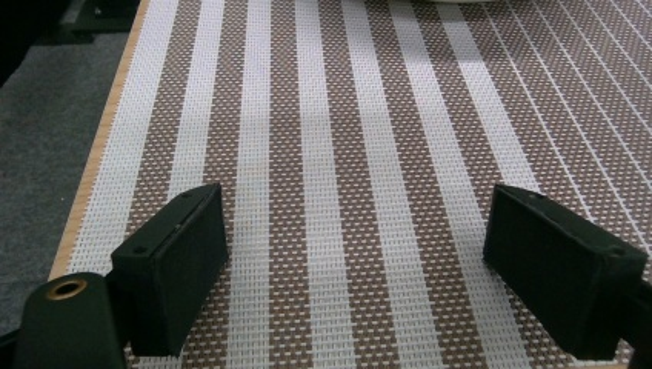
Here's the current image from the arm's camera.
Between the spot at (528, 76) and the spot at (316, 246), the one more in the foreground is the spot at (316, 246).
Between the spot at (312, 29) and the spot at (328, 315), the one lying at greater depth is the spot at (312, 29).
Measured from the camera, the farther of the spot at (449, 180) and the spot at (225, 46) is the spot at (225, 46).
Measured from the camera, the spot at (249, 202) is 10.8 cm away.
